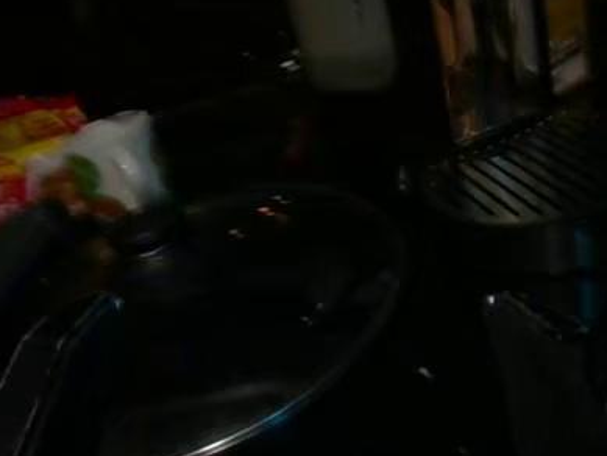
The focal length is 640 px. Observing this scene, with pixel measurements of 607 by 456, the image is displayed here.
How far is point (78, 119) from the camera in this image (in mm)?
544

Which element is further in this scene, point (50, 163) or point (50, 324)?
point (50, 163)

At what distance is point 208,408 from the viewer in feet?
0.924

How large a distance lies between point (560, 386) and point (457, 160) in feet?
1.052

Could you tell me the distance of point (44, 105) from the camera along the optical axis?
52.9 cm

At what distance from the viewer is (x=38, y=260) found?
0.415 metres

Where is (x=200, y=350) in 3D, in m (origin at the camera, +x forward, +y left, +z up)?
(0.321, 0.053, -0.063)

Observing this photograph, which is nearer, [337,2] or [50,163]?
[337,2]

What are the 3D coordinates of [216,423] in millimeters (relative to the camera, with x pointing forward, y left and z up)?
(272, 38, -85)

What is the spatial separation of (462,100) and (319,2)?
106 mm

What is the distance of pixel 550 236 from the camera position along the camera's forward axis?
322 millimetres

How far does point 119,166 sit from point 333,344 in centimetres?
27.4

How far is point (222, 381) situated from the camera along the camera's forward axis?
0.971ft

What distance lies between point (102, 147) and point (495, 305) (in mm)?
442

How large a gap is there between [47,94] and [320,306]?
0.404 meters

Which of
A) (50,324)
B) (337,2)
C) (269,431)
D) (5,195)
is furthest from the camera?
(5,195)

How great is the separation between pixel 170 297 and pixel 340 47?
0.186 metres

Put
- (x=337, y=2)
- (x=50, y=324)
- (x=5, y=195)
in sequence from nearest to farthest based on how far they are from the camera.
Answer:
(x=50, y=324) < (x=337, y=2) < (x=5, y=195)

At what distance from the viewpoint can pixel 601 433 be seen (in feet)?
0.249

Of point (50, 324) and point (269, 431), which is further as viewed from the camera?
point (269, 431)

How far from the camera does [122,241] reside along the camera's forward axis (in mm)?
363

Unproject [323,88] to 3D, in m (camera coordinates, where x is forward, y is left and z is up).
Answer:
(0.422, -0.013, 0.093)

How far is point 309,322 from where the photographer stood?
32.6cm
